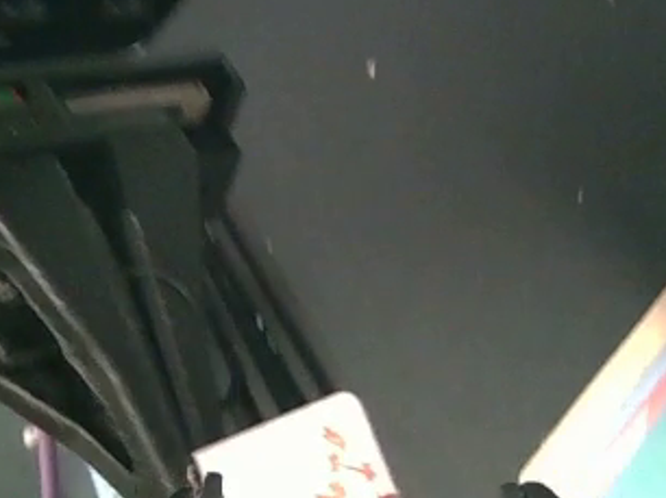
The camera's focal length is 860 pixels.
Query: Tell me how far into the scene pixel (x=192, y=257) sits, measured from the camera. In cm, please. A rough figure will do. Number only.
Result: 18
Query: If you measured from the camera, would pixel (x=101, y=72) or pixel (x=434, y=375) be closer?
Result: pixel (x=101, y=72)
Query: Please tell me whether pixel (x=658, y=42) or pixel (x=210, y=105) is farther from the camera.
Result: pixel (x=658, y=42)
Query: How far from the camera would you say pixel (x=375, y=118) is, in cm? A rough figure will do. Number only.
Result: 46
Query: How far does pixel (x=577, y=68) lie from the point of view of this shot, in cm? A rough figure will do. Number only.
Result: 40
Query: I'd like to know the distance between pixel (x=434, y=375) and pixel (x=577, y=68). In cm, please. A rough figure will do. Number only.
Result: 16
